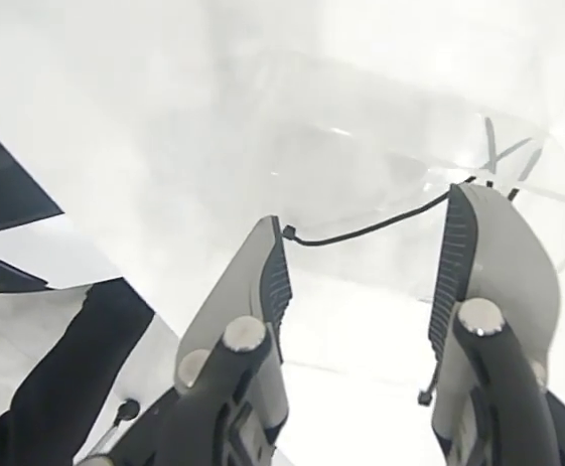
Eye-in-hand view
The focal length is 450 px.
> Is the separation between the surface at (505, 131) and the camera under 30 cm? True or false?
True
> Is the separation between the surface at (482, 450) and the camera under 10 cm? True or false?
True
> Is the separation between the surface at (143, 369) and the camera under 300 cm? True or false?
True
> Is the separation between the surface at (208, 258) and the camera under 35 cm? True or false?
True
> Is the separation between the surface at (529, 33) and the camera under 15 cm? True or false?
True
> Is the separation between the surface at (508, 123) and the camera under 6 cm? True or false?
False
